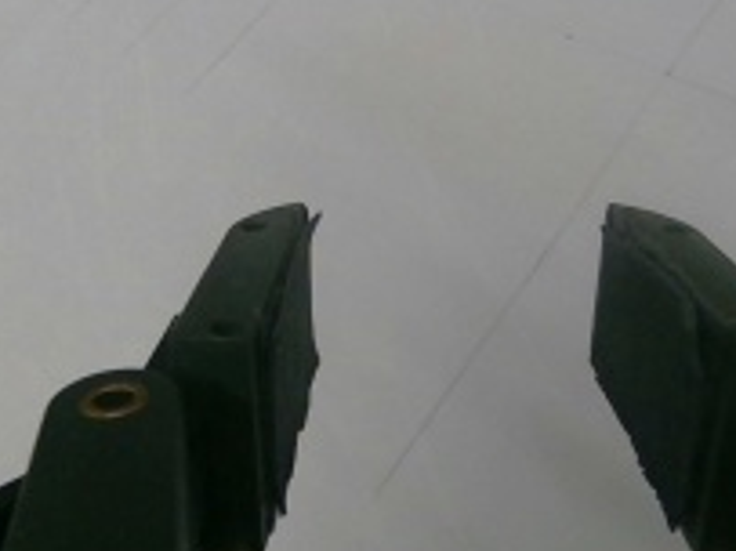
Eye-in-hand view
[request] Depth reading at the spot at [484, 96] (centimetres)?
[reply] 22.0 centimeters.
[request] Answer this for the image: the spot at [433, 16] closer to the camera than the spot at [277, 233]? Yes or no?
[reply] No.
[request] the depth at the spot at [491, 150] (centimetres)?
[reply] 21.2 centimeters.
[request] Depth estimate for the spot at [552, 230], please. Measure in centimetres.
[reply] 19.8 centimeters.
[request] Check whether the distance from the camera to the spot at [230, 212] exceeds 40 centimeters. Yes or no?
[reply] No.
